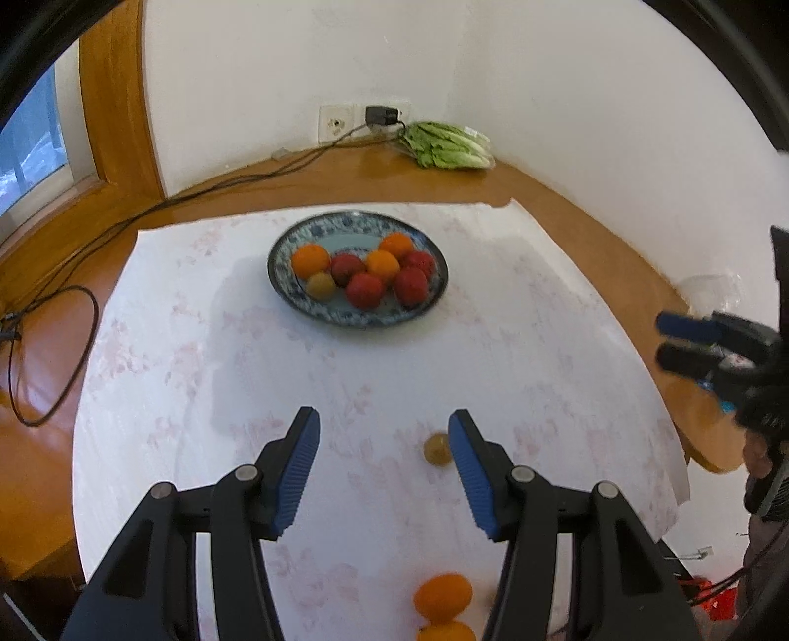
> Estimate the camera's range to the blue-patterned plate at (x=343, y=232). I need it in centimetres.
32.8 centimetres
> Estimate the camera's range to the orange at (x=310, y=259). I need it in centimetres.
25.8 centimetres
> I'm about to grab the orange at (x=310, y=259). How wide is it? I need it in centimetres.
3.4 centimetres
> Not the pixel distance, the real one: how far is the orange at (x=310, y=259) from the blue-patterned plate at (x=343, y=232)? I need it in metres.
0.088 metres
